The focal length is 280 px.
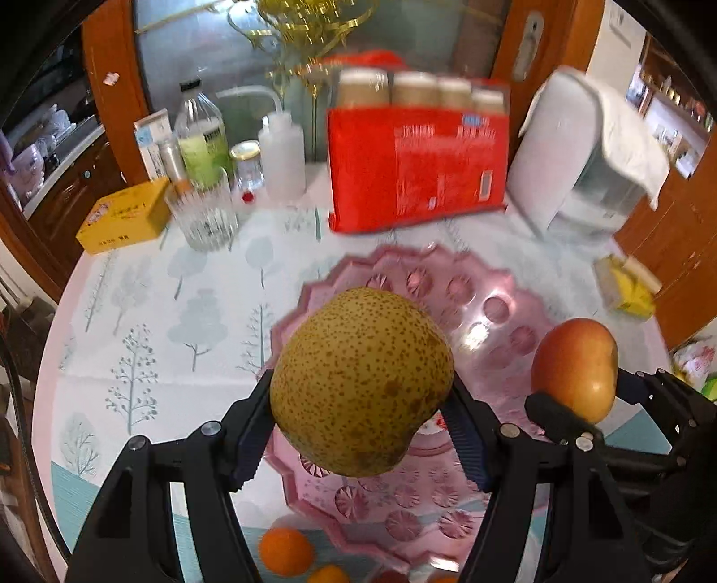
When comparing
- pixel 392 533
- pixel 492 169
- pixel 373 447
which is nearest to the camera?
pixel 373 447

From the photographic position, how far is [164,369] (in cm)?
23.3

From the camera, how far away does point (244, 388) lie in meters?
0.236

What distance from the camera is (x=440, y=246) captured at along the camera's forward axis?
0.252 metres

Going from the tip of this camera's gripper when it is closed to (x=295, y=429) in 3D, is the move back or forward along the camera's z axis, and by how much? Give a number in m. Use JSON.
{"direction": "back", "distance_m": 0.049}

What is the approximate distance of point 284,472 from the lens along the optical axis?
14.6 cm

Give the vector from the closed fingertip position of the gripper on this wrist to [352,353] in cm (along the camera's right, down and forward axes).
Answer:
(-0.1, -2.0, -4.9)

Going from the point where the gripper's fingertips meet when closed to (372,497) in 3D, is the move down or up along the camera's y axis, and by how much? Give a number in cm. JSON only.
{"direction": "down", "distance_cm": 10.6}

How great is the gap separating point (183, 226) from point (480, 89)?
43.3 centimetres

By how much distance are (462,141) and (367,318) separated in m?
0.314

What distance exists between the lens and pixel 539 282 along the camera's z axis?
336 millimetres

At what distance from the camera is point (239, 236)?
0.333 m

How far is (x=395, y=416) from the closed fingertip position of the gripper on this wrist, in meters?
0.053

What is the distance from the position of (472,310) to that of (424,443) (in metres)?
0.138

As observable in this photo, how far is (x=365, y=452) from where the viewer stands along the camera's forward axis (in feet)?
0.258

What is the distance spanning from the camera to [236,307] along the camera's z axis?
0.279 metres

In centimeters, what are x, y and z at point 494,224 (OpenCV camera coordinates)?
(22.1, -12.8, 38.9)

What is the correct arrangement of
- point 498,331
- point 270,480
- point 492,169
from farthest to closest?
1. point 492,169
2. point 498,331
3. point 270,480

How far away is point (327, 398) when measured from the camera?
78 mm

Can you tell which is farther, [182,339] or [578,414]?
[182,339]

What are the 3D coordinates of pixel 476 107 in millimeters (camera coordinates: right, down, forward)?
(161, -264, 276)

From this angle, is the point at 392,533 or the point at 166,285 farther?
the point at 166,285

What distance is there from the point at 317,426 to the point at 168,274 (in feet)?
1.067

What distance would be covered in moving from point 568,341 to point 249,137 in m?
0.476

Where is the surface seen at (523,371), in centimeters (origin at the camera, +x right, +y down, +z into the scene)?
(16.4, 6.6, 23.1)

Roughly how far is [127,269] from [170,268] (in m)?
0.087

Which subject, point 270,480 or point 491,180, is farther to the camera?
point 491,180
